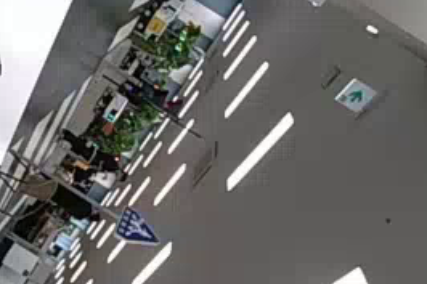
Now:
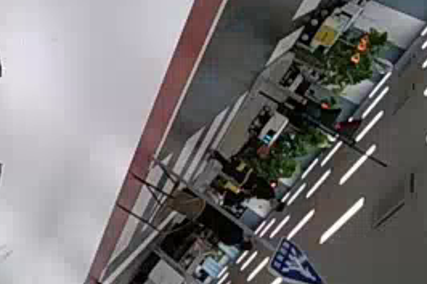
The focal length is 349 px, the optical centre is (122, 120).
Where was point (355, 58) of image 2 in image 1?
[178, 46]
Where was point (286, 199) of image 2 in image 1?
[128, 170]
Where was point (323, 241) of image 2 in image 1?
[156, 204]
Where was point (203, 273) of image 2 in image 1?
[56, 248]
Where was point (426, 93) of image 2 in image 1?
[225, 78]
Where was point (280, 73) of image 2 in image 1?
[119, 57]
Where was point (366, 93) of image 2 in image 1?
[187, 76]
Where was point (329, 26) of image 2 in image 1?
[159, 17]
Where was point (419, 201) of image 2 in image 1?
[220, 163]
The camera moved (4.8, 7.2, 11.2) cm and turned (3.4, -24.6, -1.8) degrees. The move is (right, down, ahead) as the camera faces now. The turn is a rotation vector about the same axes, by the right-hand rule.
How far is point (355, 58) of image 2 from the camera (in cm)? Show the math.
In image 1: (178, 46)
Lens distortion: small
Without the rotation = (178, 46) rotated by (-3.4, 24.6, 1.8) degrees = (356, 61)
Shift in y = 61 - 58 = 3 px, too small to triangulate
Depth: about 792.5 cm
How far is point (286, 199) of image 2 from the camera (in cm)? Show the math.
In image 1: (128, 170)
Lens distortion: small
Without the rotation = (128, 170) rotated by (-3.4, 24.6, 1.8) degrees = (288, 201)
Shift in x = 288 - 286 = 2 px, too small to triangulate
Depth: about 1110.7 cm
